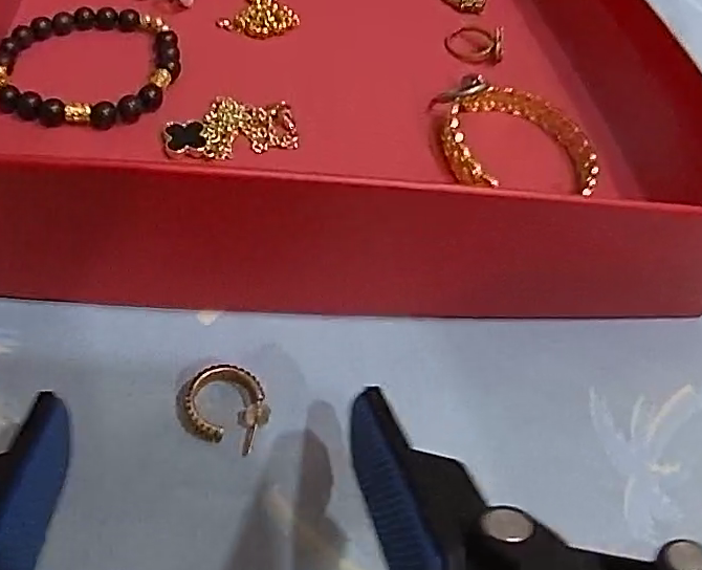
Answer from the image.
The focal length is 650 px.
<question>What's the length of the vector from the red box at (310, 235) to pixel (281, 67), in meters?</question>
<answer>About 0.104 meters.</answer>
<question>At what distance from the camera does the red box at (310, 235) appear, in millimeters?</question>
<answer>About 132 millimeters.</answer>
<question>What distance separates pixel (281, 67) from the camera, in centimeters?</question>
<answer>About 21.2 centimeters.</answer>
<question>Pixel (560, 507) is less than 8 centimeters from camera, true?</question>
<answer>Nope.</answer>
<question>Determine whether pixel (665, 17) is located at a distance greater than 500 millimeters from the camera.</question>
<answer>Nope.</answer>
